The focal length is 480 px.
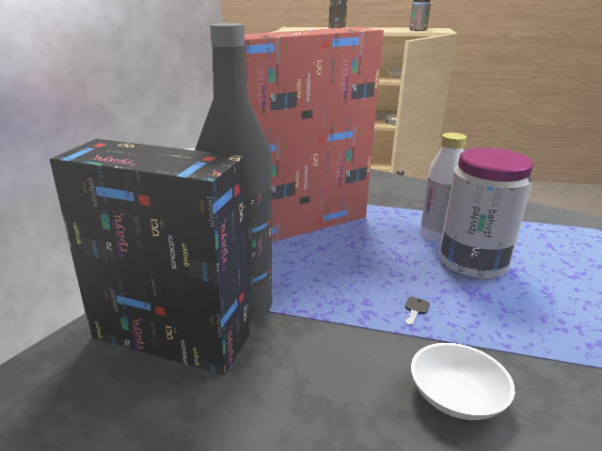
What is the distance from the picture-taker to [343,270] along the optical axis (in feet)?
2.04

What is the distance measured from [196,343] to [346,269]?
9.65 inches

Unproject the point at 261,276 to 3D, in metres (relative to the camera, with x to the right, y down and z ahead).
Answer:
(-0.043, 0.055, 0.507)

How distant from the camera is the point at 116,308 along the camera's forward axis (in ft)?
1.51

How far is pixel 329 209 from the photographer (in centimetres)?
71.2

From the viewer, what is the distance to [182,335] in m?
0.45

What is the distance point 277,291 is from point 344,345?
11.5 centimetres

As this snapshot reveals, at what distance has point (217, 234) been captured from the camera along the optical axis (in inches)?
15.24

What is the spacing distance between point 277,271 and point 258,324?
0.11 metres

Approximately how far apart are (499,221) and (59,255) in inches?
27.59

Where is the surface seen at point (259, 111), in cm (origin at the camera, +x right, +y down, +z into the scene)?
(-5.2, -14.1, 58.6)

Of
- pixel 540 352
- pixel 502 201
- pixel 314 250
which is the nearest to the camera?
pixel 540 352

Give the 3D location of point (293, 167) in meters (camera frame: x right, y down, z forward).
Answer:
(-0.010, -0.078, 0.648)

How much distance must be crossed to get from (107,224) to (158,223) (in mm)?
55

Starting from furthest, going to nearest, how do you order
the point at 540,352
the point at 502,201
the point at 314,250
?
the point at 314,250
the point at 502,201
the point at 540,352

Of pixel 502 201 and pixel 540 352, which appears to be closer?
pixel 540 352

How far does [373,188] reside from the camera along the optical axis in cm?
86.9

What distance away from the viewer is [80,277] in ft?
1.49

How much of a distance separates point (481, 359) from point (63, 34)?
0.73 metres

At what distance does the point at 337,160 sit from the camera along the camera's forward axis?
68.2 cm

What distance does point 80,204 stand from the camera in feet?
1.35

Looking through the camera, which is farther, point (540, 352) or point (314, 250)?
point (314, 250)
